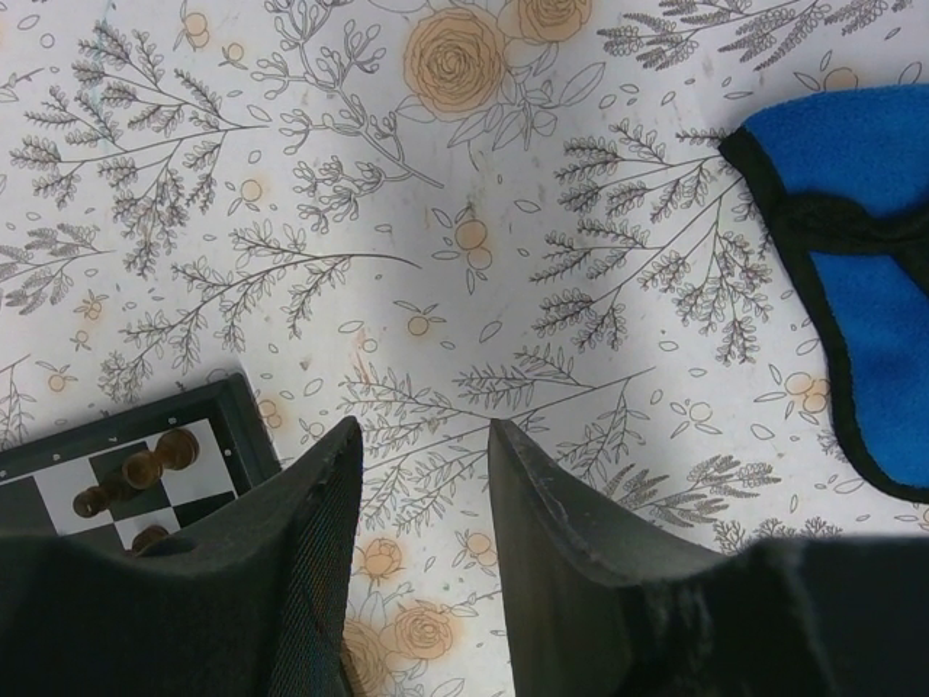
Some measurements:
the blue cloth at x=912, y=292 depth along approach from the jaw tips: 65 mm
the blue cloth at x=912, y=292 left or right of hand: right
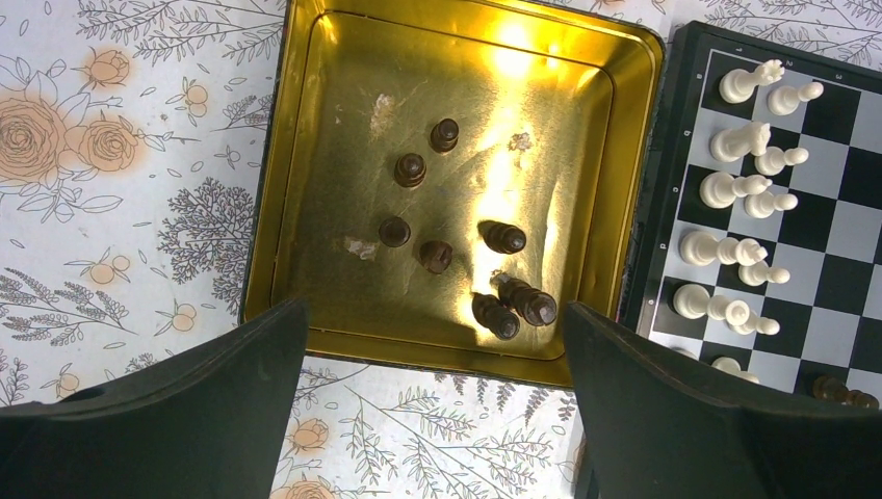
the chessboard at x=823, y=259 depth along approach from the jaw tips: 81 mm
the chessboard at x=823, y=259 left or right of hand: right
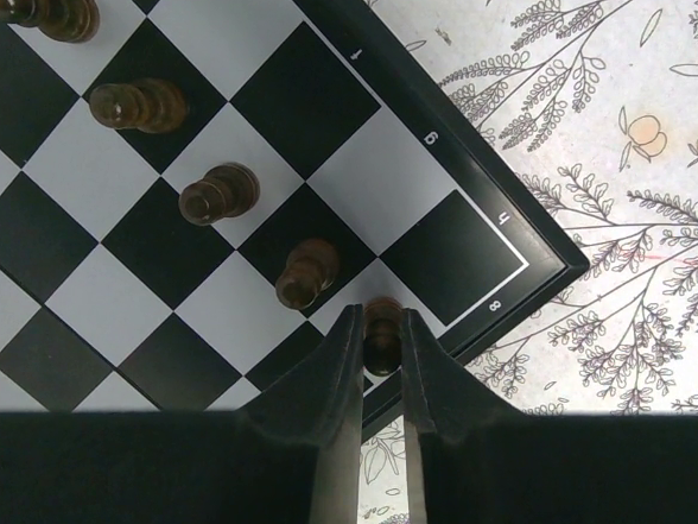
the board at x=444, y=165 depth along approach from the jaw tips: 33 mm
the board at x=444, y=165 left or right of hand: right
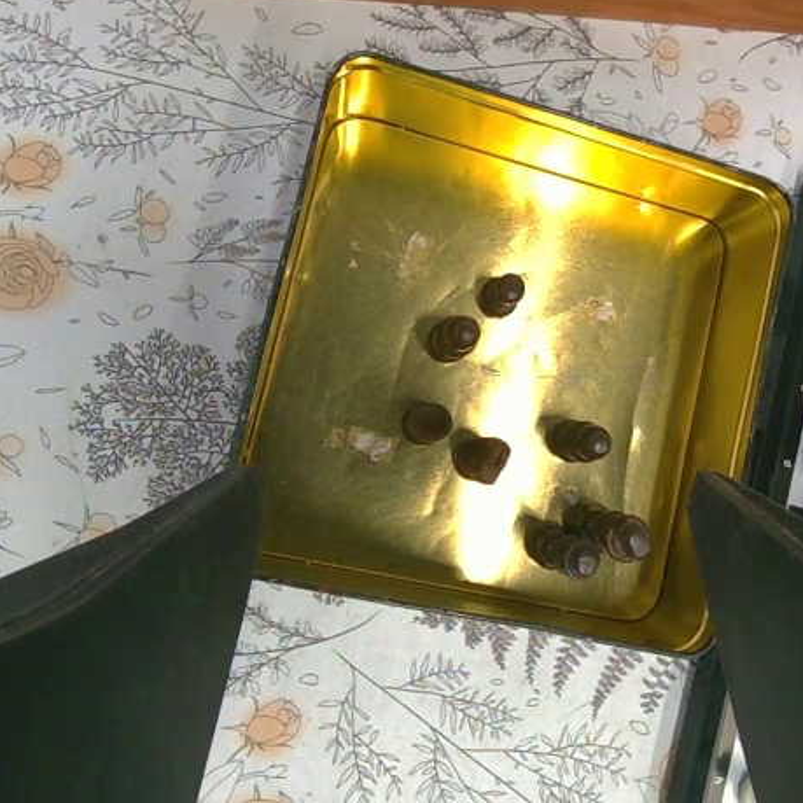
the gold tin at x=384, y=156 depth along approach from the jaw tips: 173 mm
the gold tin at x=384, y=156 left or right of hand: left
